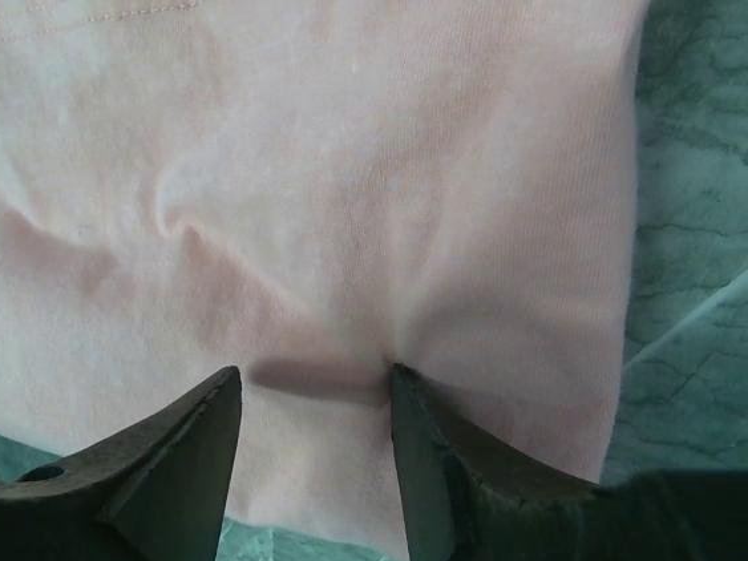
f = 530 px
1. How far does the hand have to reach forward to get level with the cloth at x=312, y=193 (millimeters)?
26 mm
